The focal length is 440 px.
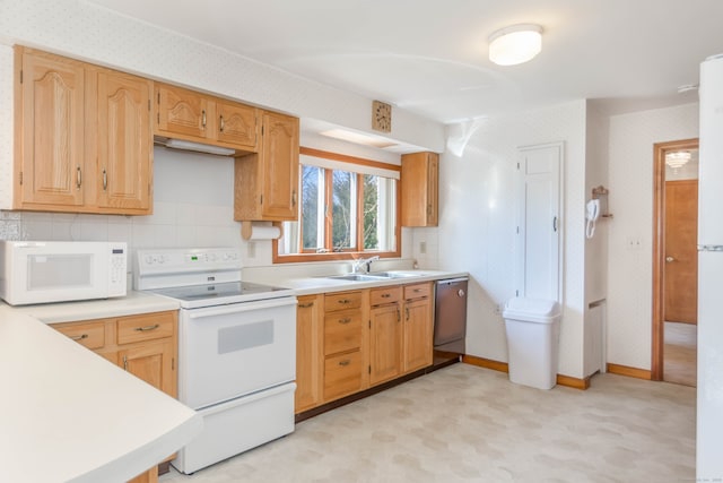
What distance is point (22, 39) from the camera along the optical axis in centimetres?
203

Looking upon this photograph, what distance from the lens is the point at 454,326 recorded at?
4207mm

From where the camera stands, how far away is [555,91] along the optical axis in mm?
3434

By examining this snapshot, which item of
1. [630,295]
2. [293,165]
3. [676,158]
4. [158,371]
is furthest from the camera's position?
[676,158]

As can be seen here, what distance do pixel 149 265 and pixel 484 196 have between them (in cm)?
301

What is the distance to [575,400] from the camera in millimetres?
3359

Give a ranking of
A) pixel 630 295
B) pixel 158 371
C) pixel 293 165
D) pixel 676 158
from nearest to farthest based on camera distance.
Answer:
pixel 158 371 < pixel 293 165 < pixel 630 295 < pixel 676 158

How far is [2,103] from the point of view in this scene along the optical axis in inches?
80.2

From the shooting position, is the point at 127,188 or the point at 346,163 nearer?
the point at 127,188

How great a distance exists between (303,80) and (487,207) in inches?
84.1

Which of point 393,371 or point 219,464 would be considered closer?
point 219,464

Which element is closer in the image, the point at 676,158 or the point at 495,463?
the point at 495,463

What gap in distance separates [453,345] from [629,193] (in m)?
2.13

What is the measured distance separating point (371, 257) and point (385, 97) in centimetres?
150

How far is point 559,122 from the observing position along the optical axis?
3785 millimetres

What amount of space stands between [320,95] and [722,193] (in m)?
2.50

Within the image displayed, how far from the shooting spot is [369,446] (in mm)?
2602

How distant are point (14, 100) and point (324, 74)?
1795mm

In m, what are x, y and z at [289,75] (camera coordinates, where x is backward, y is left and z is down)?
(-3.08, 0.50, -1.16)

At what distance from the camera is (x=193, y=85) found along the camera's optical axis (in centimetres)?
258

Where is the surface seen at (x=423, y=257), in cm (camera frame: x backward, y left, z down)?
(-477, -67, 17)

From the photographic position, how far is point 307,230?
3.88 meters

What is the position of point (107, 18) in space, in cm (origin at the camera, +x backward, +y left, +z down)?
(-226, 130, -114)
